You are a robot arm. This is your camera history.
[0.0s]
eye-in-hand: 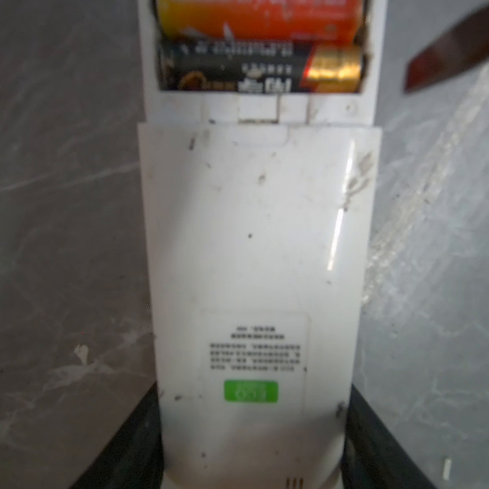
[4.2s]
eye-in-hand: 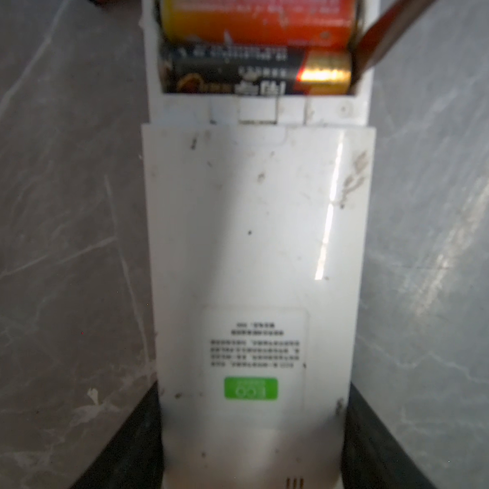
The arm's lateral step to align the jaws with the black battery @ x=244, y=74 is 0.1 cm left.
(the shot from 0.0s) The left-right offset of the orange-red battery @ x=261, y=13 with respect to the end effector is 0.3 cm right.
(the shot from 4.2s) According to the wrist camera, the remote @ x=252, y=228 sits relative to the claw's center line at 5.9 cm up.
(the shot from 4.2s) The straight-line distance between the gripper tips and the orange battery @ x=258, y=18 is 10.1 cm.
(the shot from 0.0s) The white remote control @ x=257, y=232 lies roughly 6.0 cm from the fingertips.
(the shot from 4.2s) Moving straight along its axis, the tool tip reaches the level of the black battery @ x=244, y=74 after 1.1 cm.
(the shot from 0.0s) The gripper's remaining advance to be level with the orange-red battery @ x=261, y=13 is 1.2 cm.
